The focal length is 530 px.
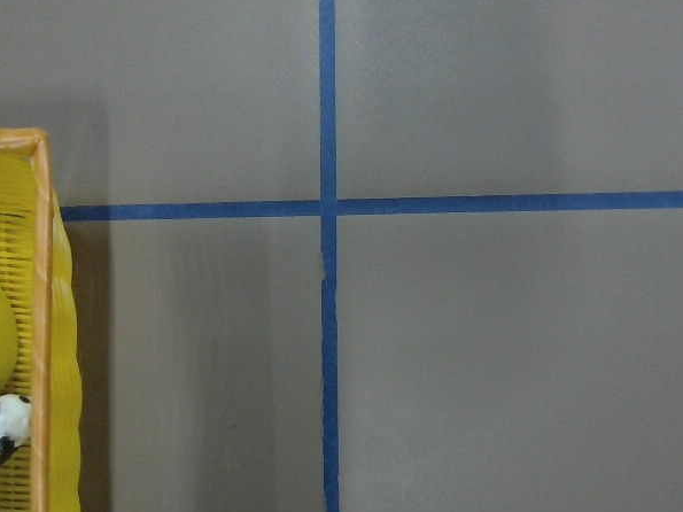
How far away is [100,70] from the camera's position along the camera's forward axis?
0.353 meters

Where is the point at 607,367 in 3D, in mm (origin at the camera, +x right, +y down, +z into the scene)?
(161, 68, 319)

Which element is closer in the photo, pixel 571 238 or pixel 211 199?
pixel 571 238

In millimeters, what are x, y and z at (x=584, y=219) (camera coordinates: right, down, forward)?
(148, -22, 321)

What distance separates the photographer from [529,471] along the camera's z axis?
0.323 metres

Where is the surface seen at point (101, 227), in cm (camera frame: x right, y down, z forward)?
(-15.8, -1.9, 35.1)

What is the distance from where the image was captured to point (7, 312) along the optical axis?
0.346 metres

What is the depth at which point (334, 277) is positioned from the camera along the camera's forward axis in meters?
0.336

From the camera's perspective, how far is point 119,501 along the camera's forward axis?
0.348 metres

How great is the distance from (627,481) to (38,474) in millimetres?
333

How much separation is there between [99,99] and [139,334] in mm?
158

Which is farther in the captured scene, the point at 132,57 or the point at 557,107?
the point at 132,57

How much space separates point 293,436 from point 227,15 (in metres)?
0.275

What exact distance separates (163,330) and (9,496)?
14.8 cm

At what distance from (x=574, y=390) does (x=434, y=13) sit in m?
0.249

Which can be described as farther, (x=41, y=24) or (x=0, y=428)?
(x=41, y=24)

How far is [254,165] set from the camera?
0.342 m

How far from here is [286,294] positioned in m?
0.339

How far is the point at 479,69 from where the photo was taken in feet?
1.075

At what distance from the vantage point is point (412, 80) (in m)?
0.332

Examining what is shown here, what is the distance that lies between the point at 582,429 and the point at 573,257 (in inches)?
4.11
